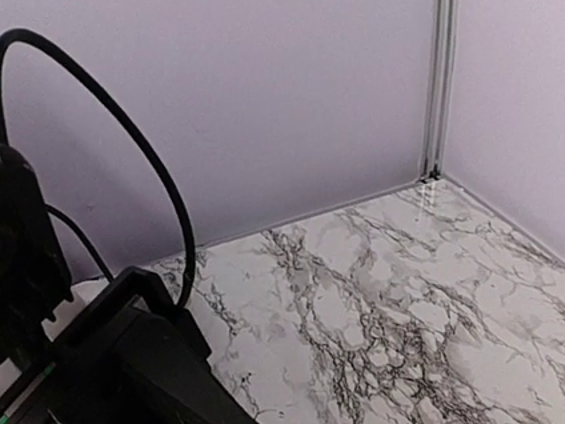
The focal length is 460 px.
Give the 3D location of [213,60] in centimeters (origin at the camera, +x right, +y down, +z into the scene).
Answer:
(-9.8, -21.5, 62.7)

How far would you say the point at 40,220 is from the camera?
91mm

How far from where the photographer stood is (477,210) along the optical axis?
73.2 cm

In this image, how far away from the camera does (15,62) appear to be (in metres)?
0.506

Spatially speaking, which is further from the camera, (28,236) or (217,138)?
(217,138)

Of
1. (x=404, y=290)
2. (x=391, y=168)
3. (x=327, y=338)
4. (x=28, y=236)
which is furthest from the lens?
(x=391, y=168)

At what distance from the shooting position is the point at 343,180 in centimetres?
82.7

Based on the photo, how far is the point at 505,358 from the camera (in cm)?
47.4

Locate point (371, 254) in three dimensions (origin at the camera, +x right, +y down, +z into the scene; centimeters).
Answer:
(12.8, 6.0, 65.2)

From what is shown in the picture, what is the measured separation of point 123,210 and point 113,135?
11.8cm

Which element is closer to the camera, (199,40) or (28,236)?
(28,236)

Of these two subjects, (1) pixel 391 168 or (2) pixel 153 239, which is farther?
(1) pixel 391 168

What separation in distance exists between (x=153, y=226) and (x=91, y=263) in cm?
11.8

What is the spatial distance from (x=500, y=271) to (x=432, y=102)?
36.4 cm

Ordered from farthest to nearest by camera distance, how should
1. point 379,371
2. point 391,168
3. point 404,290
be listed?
point 391,168
point 404,290
point 379,371

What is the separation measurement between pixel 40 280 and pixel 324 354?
1.458ft

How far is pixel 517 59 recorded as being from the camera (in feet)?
2.070

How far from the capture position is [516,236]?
66.7 centimetres

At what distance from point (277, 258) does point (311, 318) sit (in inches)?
5.01

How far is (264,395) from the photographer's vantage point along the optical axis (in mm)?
461

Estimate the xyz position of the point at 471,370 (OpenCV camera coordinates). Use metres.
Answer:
(0.213, 0.177, 0.467)

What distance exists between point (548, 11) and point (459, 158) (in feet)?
1.101

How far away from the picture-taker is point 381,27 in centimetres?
71.2
